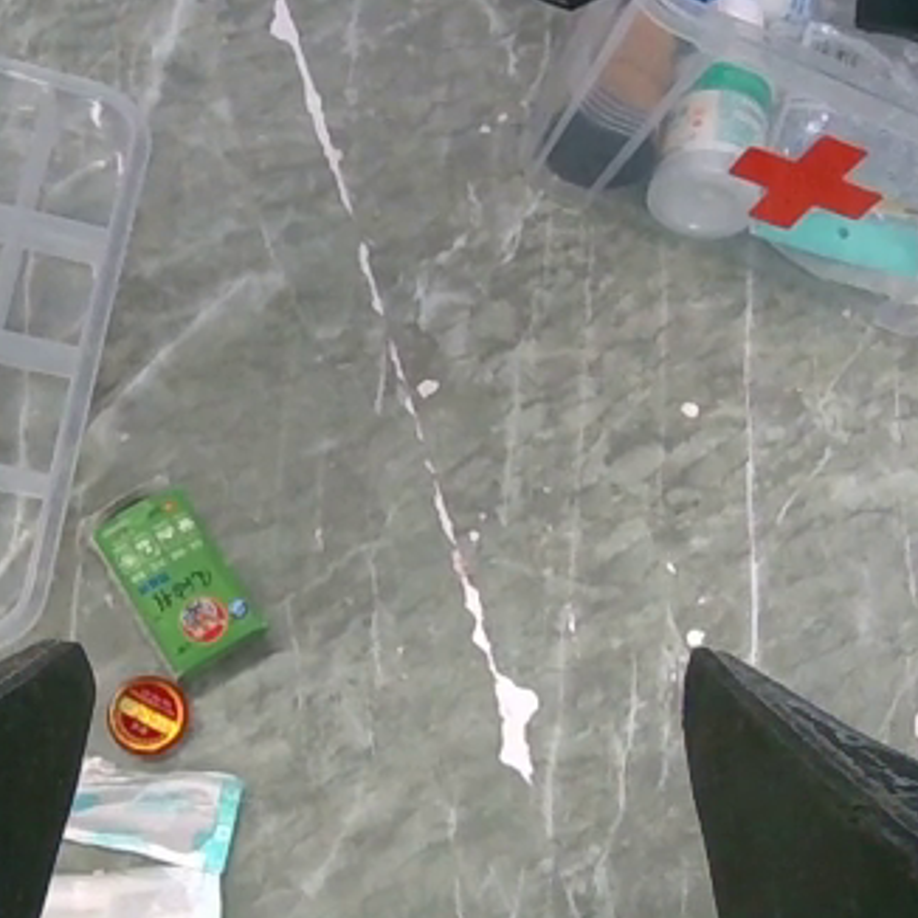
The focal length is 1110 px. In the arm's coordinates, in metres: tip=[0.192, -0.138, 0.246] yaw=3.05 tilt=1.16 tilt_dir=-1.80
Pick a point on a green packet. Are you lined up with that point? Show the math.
Green packet: pixel (184, 587)
Where the gripper would land if it went straight down: (233, 775)
Error right in the image ~ -0.020 m
Error up in the image ~ 0.058 m
Image right, in the arm's axes = (cos(yaw), sin(yaw)) = (cos(3.05), sin(3.05)) = (-0.996, 0.091)
Image up, in the arm's axes = (-sin(yaw), cos(yaw)) = (-0.091, -0.996)
Move = error right * image right + error up * image up = -0.020 * (-0.996, 0.091) + 0.058 * (-0.091, -0.996) = (0.015, -0.060) m
Goal = tip + move = (0.192, -0.138) + (0.015, -0.060) = (0.207, -0.198) m
Length of the move = sqrt(0.015**2 + (-0.060)**2) = 0.062 m
Lined up (within 0.02 m)? 0.062 >= 0.02, so no
